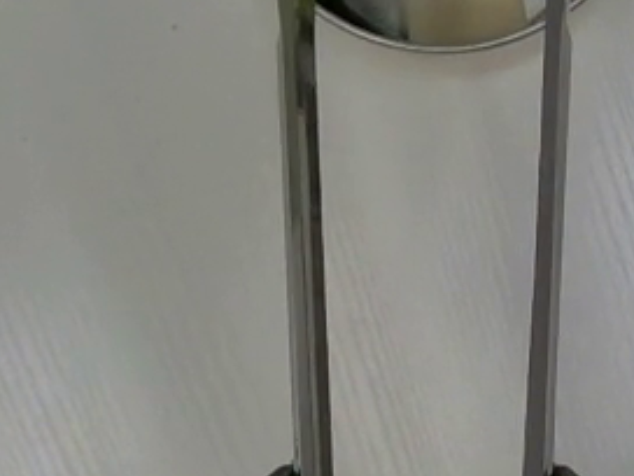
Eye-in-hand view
**How far off is the surface at (178,110) from whoever took this picture? Round it. Write numbers in words.**
thirty-two centimetres

**Based on this photo, what's the distance between the surface at (178,85) and the surface at (541,395)? Round it. Write numbers in words.**
sixteen centimetres

**What is the Euclidean distance between the surface at (395,45) and the surface at (551,348)? Round it. Write numbers in words.**
eleven centimetres

**How far is the surface at (178,110) located from the surface at (576,248)? Round it. Write numbers in words.**
fourteen centimetres

**From the camera, how far is the surface at (159,141)? Round it. Write numbers in words.**
thirty-two centimetres

**What's the z-distance of the surface at (551,348) from the camera? Round it. Write numbers in words.**
thirty centimetres

**Is the camera closer to the surface at (395,45) than to the surface at (178,85)?**
yes

